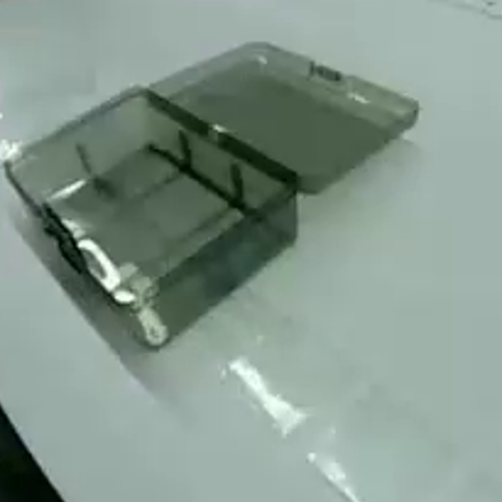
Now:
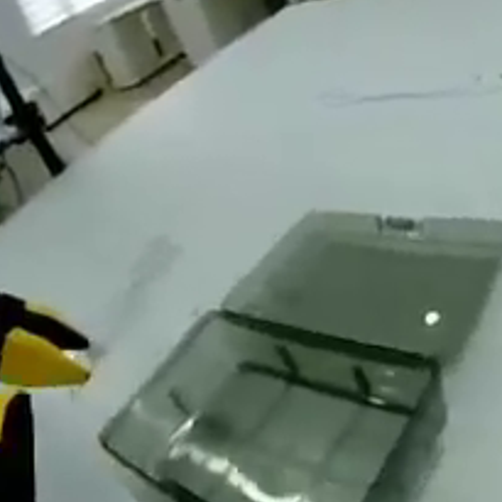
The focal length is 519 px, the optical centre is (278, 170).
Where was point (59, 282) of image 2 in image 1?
[24, 51]
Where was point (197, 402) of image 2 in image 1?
[99, 164]
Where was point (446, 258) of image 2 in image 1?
[353, 115]
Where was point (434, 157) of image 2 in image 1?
[389, 39]
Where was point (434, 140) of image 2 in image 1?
[397, 27]
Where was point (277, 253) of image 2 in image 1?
[213, 63]
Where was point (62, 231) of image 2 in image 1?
[43, 10]
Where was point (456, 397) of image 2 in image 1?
[307, 223]
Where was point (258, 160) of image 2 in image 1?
out of view
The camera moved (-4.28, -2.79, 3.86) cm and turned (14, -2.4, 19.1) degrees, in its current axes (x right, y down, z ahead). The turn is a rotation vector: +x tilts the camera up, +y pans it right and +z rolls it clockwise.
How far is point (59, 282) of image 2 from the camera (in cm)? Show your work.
In image 1: (24, 51)
Lens distortion: too large to triangulate
Depth by eye ≈ 53.4 cm
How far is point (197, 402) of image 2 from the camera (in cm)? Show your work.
In image 1: (99, 164)
Lens distortion: too large to triangulate
Depth by eye ≈ 31.0 cm
